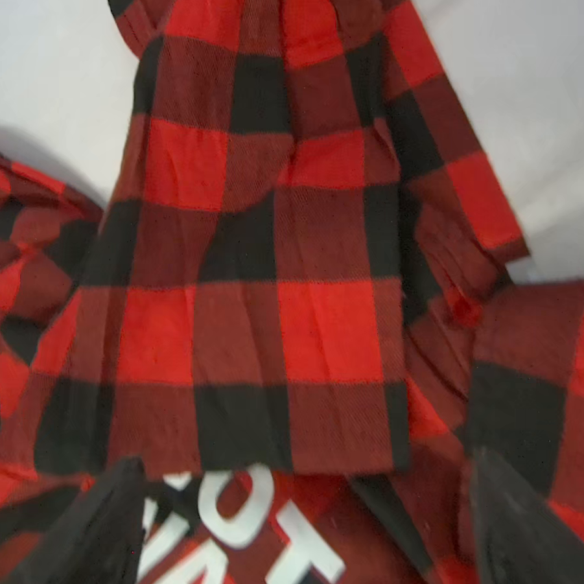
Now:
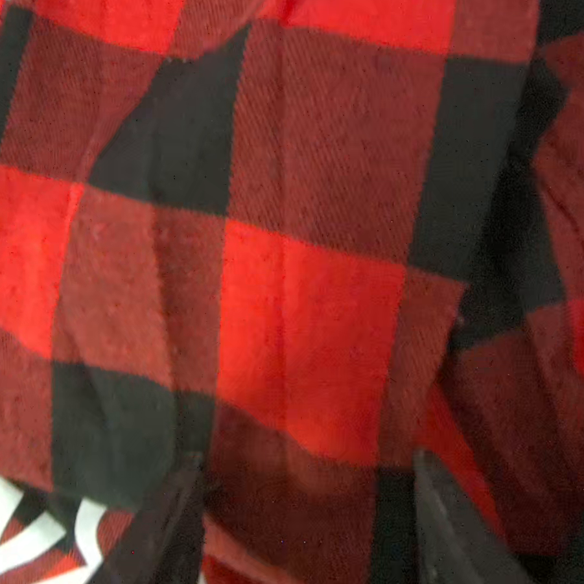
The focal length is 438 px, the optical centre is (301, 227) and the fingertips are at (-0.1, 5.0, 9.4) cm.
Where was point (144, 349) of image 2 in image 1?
[245, 362]
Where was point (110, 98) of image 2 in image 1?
[190, 238]
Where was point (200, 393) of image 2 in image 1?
[278, 378]
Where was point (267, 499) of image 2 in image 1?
[328, 420]
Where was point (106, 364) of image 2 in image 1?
[224, 378]
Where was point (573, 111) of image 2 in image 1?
[424, 211]
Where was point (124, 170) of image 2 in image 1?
[220, 269]
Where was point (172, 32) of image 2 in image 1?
[221, 198]
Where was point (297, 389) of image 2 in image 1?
[332, 357]
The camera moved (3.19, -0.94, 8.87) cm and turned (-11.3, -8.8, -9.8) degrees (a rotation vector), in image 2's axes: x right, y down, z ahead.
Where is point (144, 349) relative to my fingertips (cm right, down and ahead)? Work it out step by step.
Same point in image 1: (245, 362)
Lens distortion: small
Corrected for the turn = (245, 362) rotated by (11.3, 8.8, 9.8) degrees = (299, 266)
Disparity in x = 299 - 144 = 155 px
Pixels from centre = 299 - 301 = -2 px
Depth = (focal length * move right - pixels from centre * move ahead) / disparity = (438 * 3.19 - (-2) * 8.87) / 155 = (1397.22 - (-17.74)) / 155 = 1414.96 / 155 = 9.1 cm
Right of the camera: about -3.3 cm
Down from the camera: about 2.4 cm
From the fingertips = (right, down, depth) - fingertips = (-3.3, 2.4, 9.1) - (-0.1, 5.0, 9.4) = (-3.2, -2.6, -0.3) cm
Between the fingers? no
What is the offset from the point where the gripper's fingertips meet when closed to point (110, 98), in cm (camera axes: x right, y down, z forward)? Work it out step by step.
Same point in image 1: (190, 238)
Lens distortion: small
Corrected for the turn = (190, 238) rotated by (11.3, 8.8, 9.8) degrees = (265, 139)
Disparity in x = 265 - 110 = 155 px
Pixels from centre = 265 - 301 = -36 px
Depth = (focal length * move right - pixels from centre * move ahead) / disparity = (438 * 3.19 - (-36) * 8.87) / 155 = (1397.22 - (-319.32)) / 155 = 1716.54 / 155 = 11.1 cm
Right of the camera: about -4.9 cm
Down from the camera: about -3.1 cm
From the fingertips = (right, down, depth) - fingertips = (-4.9, -3.1, 11.1) - (-0.1, 5.0, 9.4) = (-4.8, -8.1, 1.7) cm
Between the fingers? no
